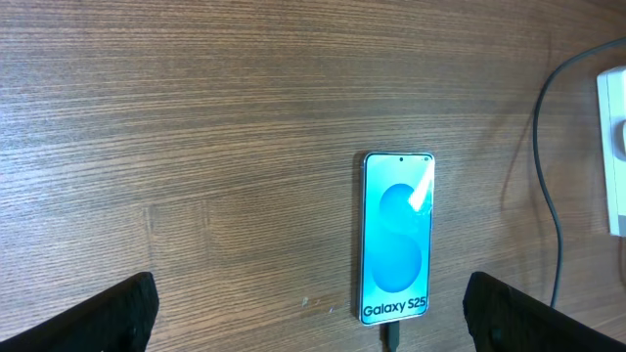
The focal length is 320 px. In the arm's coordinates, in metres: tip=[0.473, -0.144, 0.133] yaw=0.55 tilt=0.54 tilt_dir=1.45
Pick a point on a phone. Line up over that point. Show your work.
Phone: at (398, 172)
Where the gripper would land: (241, 216)
Offset right in the picture ≈ 0.128 m
Offset up in the picture ≈ 0.032 m
Picture right, in the arm's axes = (cos(yaw), sin(yaw)) = (cos(0.55), sin(0.55)) = (0.853, 0.523)
Picture up, in the arm's axes = (-sin(yaw), cos(yaw)) = (-0.523, 0.853)
Move = offset right × picture right + offset up × picture up = 0.128 × (0.853, 0.523) + 0.032 × (-0.523, 0.853) = (0.092, 0.094) m
New position = tip + move = (0.473, -0.144) + (0.092, 0.094) = (0.565, -0.050) m
Distance to move = √(0.092² + 0.094²) = 0.132 m
Lined up already (within 0.02 m)? 0.132 ≥ 0.02, so no
